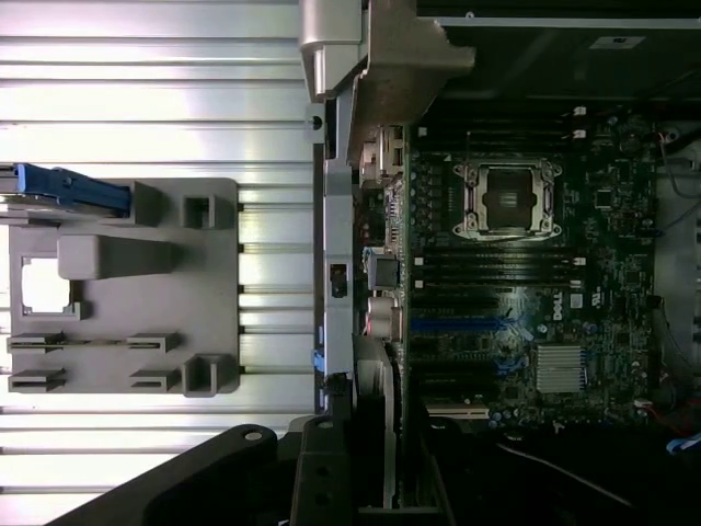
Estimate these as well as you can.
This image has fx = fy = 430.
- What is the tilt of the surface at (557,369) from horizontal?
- 2 degrees
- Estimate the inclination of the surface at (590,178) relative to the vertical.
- 89 degrees
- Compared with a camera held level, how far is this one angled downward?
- 89 degrees
